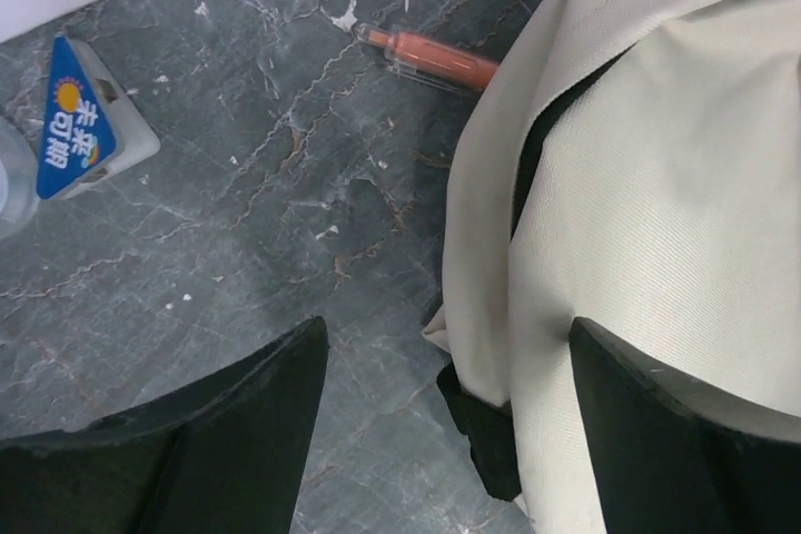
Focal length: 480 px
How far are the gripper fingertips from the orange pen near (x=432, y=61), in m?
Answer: 0.097
